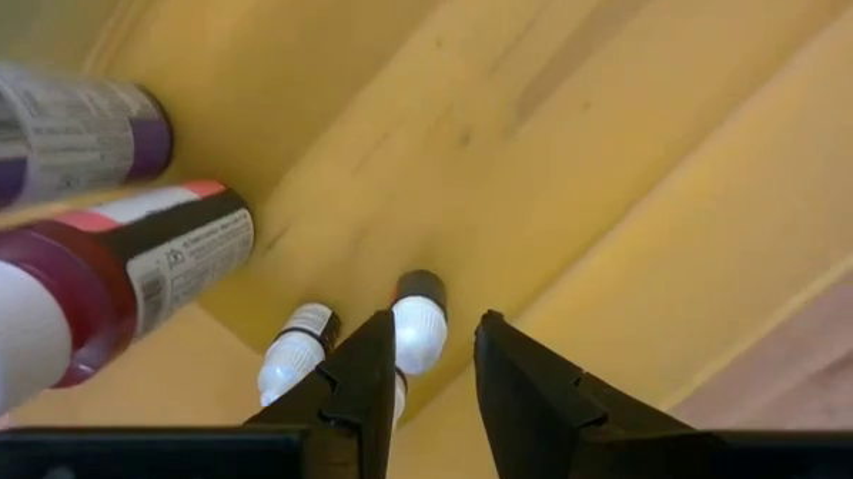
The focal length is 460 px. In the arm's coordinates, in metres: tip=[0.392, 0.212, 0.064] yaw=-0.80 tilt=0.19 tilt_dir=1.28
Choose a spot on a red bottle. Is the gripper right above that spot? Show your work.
Red bottle: pixel (113, 274)
Spot straight below the gripper: (443, 300)
Error right in the picture: about -0.070 m
Error up in the picture: about 0.017 m
Picture right, in the arm's axes = (cos(yaw), sin(yaw)) = (cos(-0.80), sin(-0.80)) = (0.697, -0.717)
Picture up, in the arm's axes = (-sin(yaw), cos(yaw)) = (0.717, 0.697)
Move = error right * picture right + error up * picture up = -0.070 * (0.697, -0.717) + 0.017 * (0.717, 0.697) = (-0.037, 0.062) m
New position = tip + move = (0.392, 0.212) + (-0.037, 0.062) = (0.355, 0.274) m
Distance to move = sqrt((-0.037)^2 + 0.062^2) = 0.072 m
Lined up (within 0.02 m)? 0.072 >= 0.02, so no
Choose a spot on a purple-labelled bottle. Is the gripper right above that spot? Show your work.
Purple-labelled bottle: pixel (49, 131)
Spot straight below the gripper: (443, 300)
Error right in the picture: about -0.093 m
Error up in the picture: about 0.048 m
Picture right, in the arm's axes = (cos(yaw), sin(yaw)) = (cos(-0.80), sin(-0.80)) = (0.697, -0.717)
Picture up, in the arm's axes = (-sin(yaw), cos(yaw)) = (0.717, 0.697)
Move = error right * picture right + error up * picture up = -0.093 * (0.697, -0.717) + 0.048 * (0.717, 0.697) = (-0.030, 0.100) m
New position = tip + move = (0.392, 0.212) + (-0.030, 0.100) = (0.362, 0.312) m
Distance to move = sqrt((-0.030)^2 + 0.100^2) = 0.104 m
Lined up (within 0.02 m)? 0.104 >= 0.02, so no
